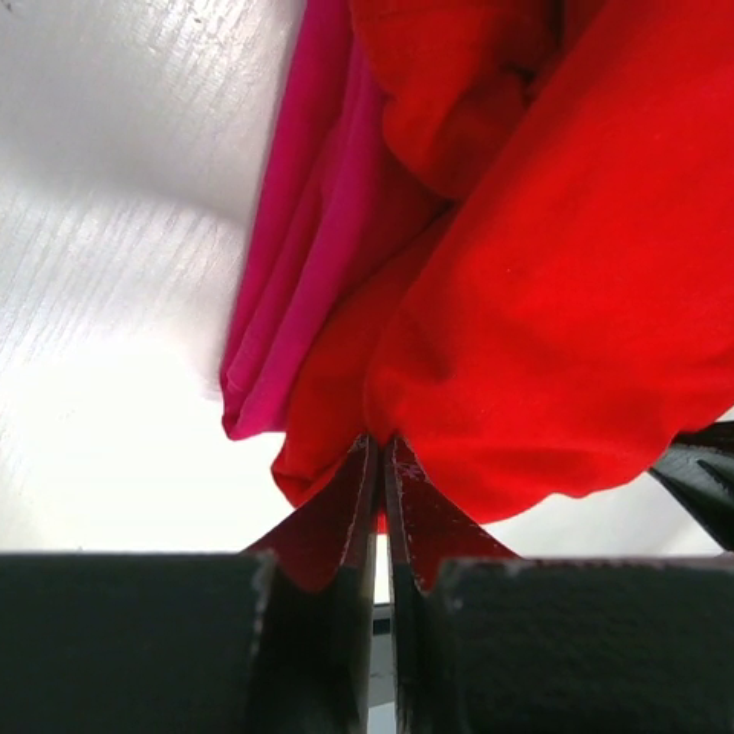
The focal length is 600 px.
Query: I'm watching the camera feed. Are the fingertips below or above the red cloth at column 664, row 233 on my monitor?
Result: below
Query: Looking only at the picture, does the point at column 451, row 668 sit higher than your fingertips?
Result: no
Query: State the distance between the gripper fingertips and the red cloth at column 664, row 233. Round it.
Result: 0.08m
